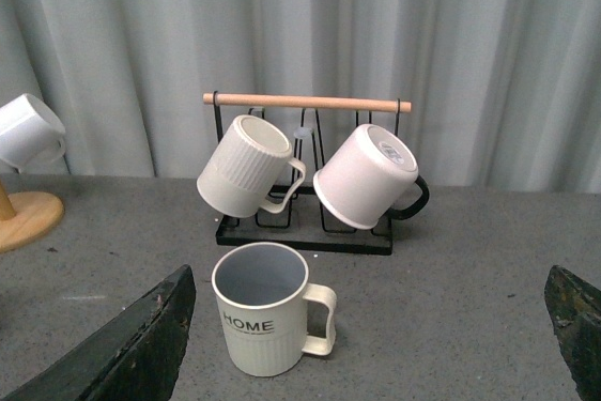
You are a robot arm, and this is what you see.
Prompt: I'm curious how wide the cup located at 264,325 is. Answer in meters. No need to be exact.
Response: 0.10

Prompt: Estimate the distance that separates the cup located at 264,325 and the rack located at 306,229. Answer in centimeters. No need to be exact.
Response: 24

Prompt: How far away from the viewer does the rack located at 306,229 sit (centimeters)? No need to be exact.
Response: 58

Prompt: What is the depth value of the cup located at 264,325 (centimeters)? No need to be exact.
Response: 35

